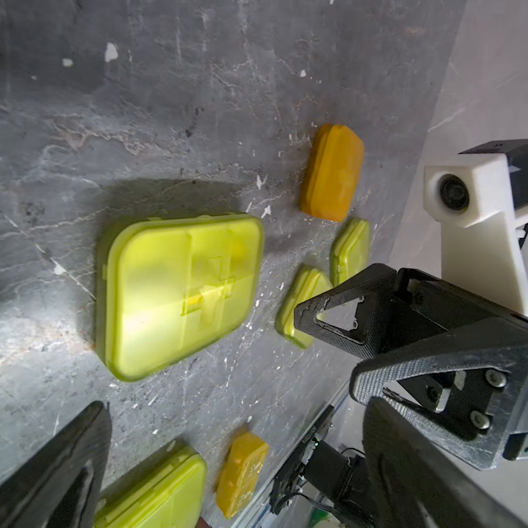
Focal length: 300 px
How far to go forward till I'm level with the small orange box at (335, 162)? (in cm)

17.7

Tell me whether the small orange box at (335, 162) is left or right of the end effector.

right

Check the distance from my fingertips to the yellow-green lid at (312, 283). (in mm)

198

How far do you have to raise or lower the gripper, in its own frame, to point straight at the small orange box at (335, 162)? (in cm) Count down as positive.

-4.2

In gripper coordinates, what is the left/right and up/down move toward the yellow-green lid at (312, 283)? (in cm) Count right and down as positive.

7.2, 6.2

